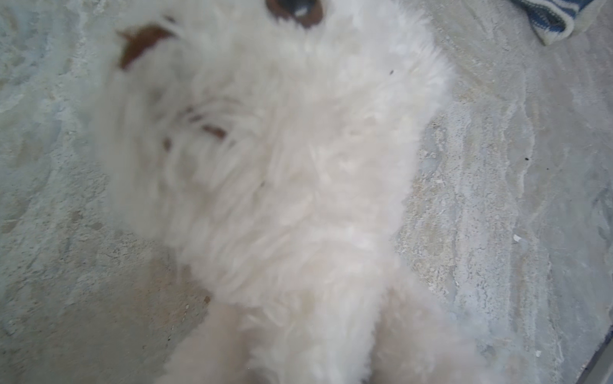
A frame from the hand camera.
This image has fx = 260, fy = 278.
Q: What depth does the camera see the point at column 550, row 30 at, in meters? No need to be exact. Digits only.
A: 0.27
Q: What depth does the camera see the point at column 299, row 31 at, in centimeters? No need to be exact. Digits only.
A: 7
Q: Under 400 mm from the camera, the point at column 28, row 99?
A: yes
